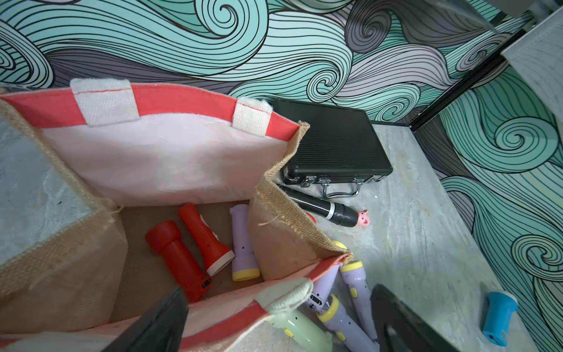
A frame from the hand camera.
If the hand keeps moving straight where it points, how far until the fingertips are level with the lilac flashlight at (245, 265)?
Still 16.1 cm.
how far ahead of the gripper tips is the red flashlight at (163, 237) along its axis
Around 16.7 cm forward.
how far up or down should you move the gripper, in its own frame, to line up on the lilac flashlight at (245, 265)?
Shift 16.9 cm down.
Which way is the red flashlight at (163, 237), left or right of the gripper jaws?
From what I can see, left.
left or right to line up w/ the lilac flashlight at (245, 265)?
Hmm, left.
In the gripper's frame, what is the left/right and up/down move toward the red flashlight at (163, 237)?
Go 17.4 cm left and 12.0 cm down.
